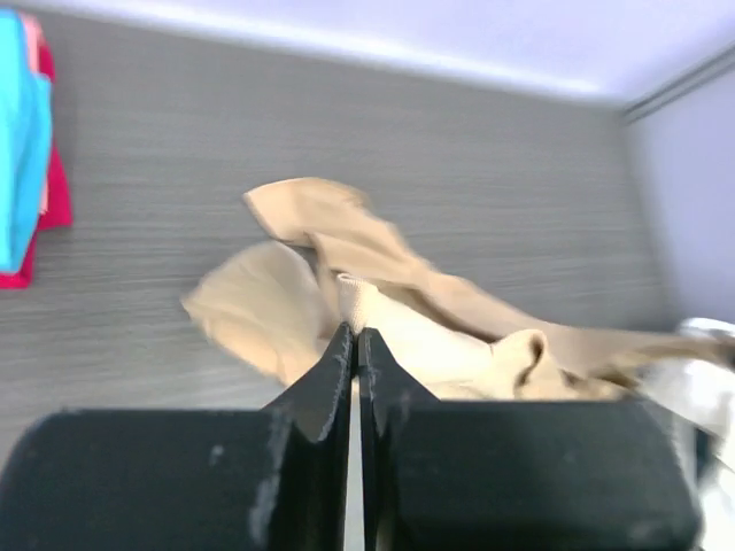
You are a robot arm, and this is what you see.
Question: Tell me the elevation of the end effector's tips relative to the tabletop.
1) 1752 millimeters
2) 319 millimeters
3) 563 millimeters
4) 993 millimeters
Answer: 2

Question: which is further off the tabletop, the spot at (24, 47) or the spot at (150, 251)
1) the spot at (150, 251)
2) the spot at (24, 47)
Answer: 2

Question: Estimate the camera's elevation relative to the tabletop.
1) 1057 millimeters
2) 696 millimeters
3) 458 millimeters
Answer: 3

